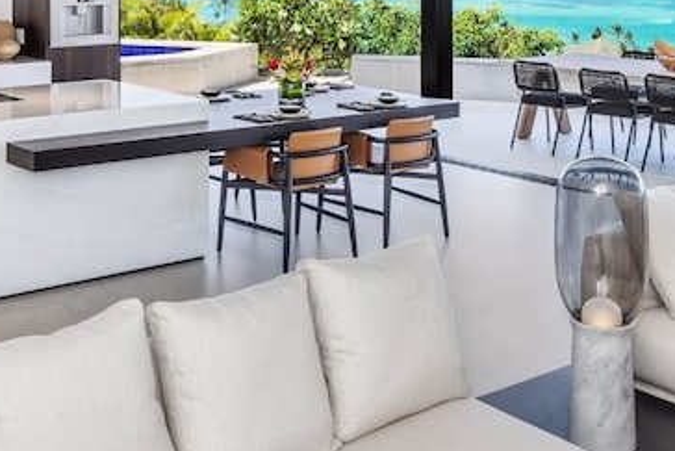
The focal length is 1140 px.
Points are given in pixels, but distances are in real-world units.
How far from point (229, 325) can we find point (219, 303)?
0.10m

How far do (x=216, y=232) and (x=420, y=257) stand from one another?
12.8 feet

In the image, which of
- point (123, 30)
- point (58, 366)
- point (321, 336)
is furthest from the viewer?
point (123, 30)

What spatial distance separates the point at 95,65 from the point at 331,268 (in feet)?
19.9

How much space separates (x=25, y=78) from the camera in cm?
837

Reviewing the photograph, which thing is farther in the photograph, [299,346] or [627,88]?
[627,88]

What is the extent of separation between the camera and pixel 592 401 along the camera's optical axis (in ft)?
11.8

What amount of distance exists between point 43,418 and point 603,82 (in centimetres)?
819

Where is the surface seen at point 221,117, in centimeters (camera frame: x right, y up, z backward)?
(-68, 63, -665)

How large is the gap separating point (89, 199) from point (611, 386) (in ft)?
10.9

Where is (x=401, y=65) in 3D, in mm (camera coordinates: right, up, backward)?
(746, 1866, -13317)

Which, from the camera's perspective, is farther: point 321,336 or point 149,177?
point 149,177

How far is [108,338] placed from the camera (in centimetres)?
269

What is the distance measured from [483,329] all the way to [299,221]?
7.00 ft

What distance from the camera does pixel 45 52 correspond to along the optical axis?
850cm

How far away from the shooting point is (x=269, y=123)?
6488mm

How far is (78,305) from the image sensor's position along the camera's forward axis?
5.69m

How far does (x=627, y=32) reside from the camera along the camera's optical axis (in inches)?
1056

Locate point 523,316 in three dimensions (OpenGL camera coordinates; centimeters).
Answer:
(92, -45, -568)

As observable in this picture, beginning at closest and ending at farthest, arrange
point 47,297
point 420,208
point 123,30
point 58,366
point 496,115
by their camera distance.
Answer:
point 58,366, point 47,297, point 420,208, point 496,115, point 123,30

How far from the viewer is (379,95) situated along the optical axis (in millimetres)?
7425

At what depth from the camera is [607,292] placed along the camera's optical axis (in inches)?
143

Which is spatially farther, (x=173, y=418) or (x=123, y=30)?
(x=123, y=30)
